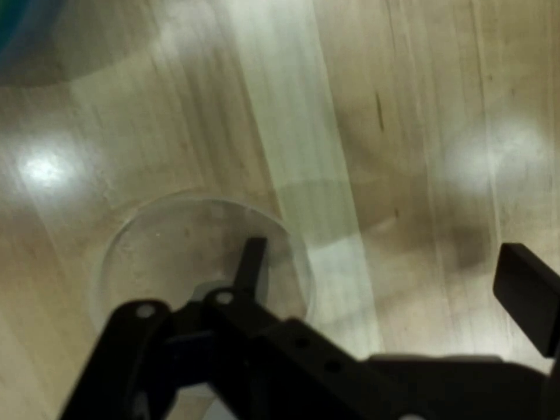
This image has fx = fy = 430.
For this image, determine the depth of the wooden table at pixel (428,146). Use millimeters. That's 151 mm.
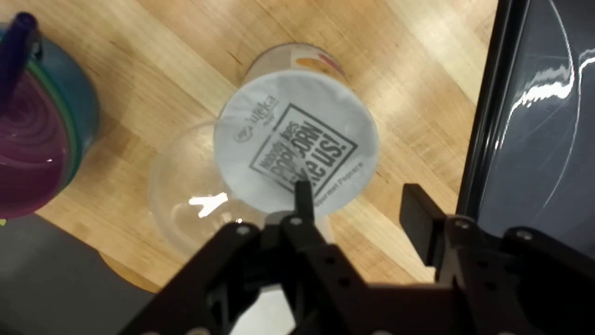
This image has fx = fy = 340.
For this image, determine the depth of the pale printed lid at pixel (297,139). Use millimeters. That's 156 mm.
